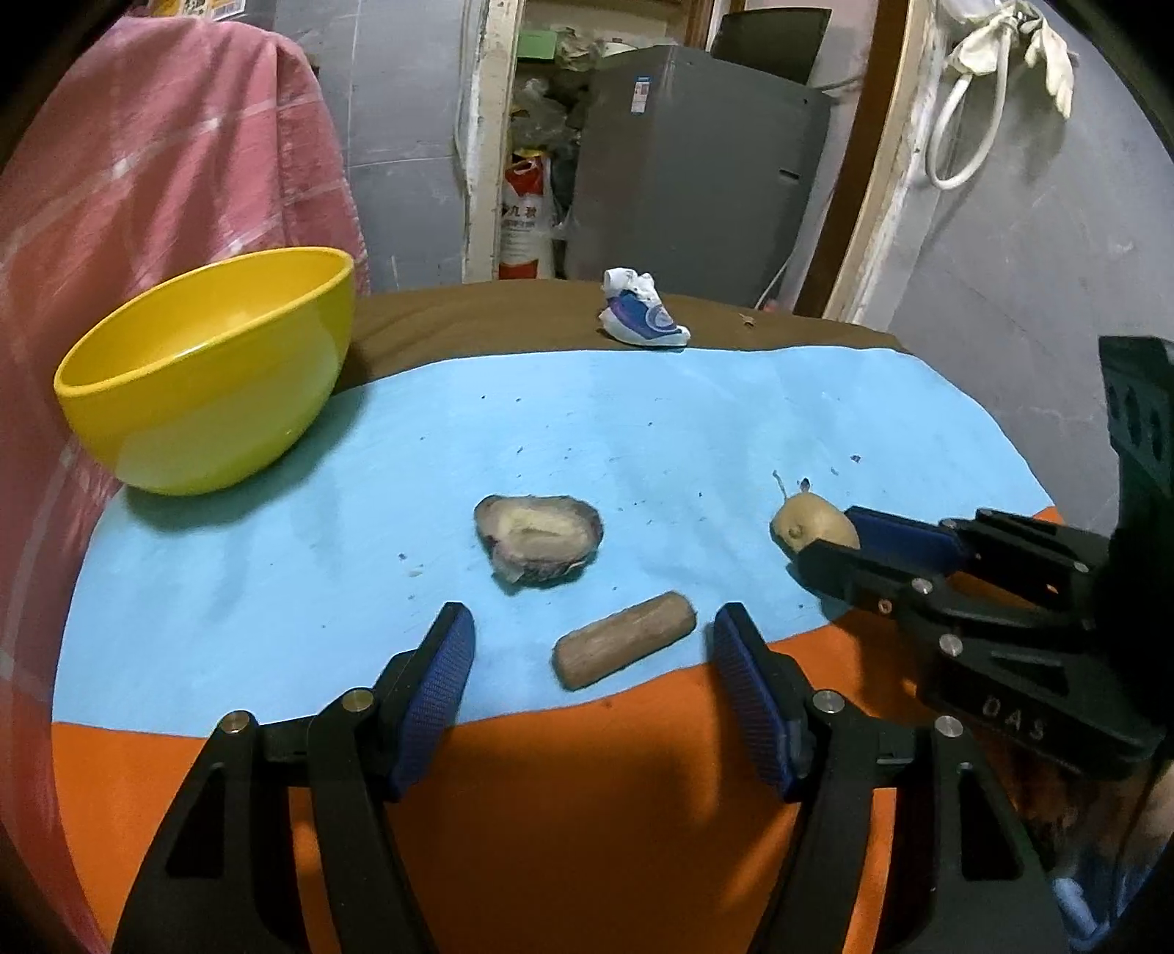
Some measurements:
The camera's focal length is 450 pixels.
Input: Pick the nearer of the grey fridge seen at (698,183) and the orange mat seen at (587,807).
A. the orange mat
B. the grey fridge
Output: A. the orange mat
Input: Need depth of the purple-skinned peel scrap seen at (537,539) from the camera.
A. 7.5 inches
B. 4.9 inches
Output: B. 4.9 inches
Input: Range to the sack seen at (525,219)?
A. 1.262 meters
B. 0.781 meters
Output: A. 1.262 meters
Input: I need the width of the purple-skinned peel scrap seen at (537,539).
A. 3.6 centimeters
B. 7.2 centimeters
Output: A. 3.6 centimeters
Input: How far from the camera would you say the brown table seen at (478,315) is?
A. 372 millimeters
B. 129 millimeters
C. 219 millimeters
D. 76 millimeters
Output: C. 219 millimeters
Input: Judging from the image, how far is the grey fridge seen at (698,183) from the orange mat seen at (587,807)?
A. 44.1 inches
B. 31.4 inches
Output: A. 44.1 inches
